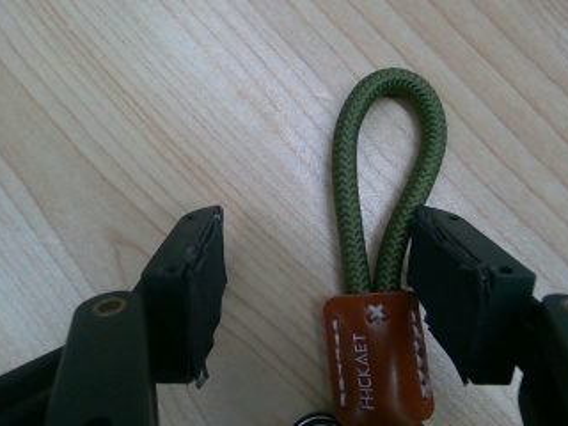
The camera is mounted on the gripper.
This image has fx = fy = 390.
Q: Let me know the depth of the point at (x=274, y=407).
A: 4.2 in.
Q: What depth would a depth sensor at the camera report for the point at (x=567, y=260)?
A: 4.4 in.
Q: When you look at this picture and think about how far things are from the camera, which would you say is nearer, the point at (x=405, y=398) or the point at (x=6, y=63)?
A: The point at (x=405, y=398).
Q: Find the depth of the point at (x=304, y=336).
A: 4.3 in.
